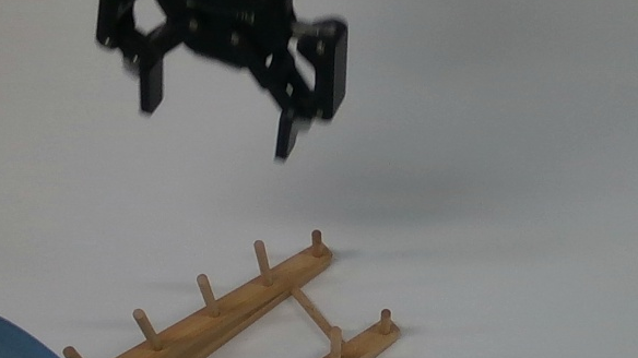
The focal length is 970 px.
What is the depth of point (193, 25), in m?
0.552
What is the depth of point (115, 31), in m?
0.581
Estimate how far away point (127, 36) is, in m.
0.592
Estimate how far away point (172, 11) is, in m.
0.561
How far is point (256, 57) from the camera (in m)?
0.560
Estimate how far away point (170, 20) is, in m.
0.565
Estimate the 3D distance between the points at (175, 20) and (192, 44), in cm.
1.7
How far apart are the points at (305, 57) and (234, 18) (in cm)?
4.5
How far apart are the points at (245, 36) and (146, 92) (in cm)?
9.4
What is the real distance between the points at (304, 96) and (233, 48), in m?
0.055
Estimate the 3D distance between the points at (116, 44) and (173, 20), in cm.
4.7
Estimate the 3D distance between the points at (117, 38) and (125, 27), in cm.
1.4
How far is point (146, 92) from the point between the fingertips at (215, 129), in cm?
4.9
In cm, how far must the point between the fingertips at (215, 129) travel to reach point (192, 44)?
7.1
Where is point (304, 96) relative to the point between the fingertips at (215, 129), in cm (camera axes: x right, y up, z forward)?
6.1, 1.4, -4.0
